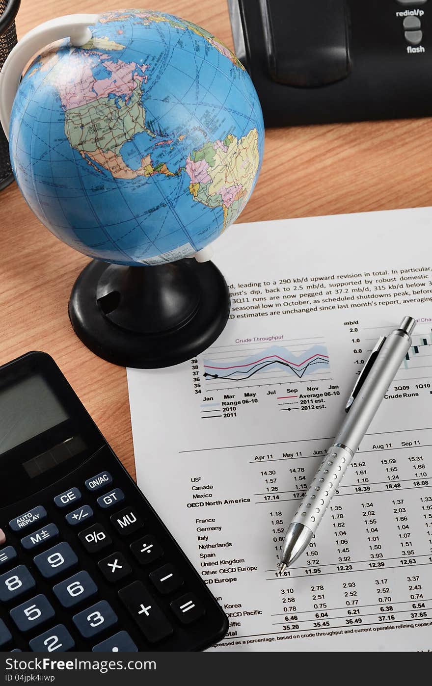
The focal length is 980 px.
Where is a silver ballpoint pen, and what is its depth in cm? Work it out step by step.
Position in the image: (347, 436)
Endpoints: (281, 572), (409, 317)
Size in pixels = √((409 - 281)² + (572 - 317)²) = 285 px
True size ≈ 13.4 cm
Distance = focal length · true size / size in pixels = 980 · 13.4 / 285 = 46.1 cm
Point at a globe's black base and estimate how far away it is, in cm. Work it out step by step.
Position in the image: (149, 311)
Endpoints: (70, 315), (229, 306)
Size in pixels = √((229 - 70)² + (315 - 306)²) = 159 px
True size ≈ 8.0 cm
Distance = focal length · true size / size in pixels = 980 · 8.0 / 159 = 49.3 cm
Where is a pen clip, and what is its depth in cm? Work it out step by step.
Position in the image: (364, 372)
Endpoints: (345, 411), (383, 336)
Size in pixels = √((383 - 345)² + (411 - 336)²) = 84 px
True size ≈ 4.2 cm
Distance = focal length · true size / size in pixels = 980 · 4.2 / 84 = 49.0 cm
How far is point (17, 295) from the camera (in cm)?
51.0
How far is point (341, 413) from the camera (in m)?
0.476
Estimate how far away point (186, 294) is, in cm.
49.8
